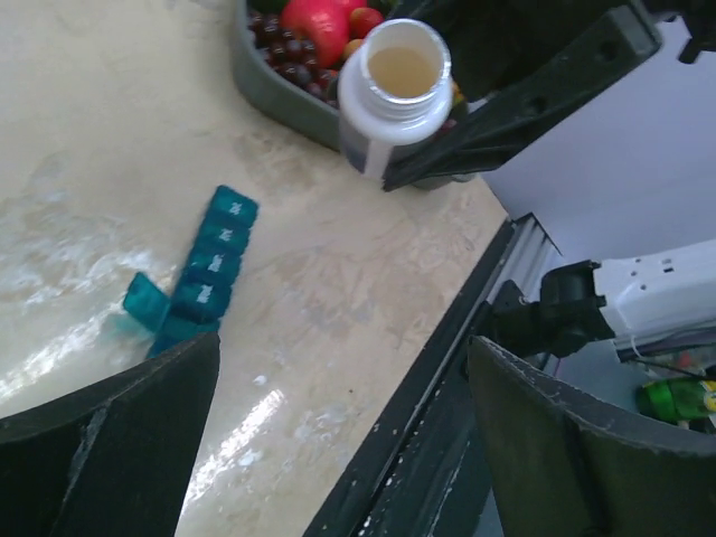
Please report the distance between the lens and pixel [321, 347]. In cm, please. 40.4 centimeters.
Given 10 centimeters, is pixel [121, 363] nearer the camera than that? No.
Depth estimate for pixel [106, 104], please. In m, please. 0.357 meters.
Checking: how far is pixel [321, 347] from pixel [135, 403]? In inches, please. 12.3 inches.
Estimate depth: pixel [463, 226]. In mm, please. 632 millimeters.
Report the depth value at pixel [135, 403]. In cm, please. 9.4 centimeters.
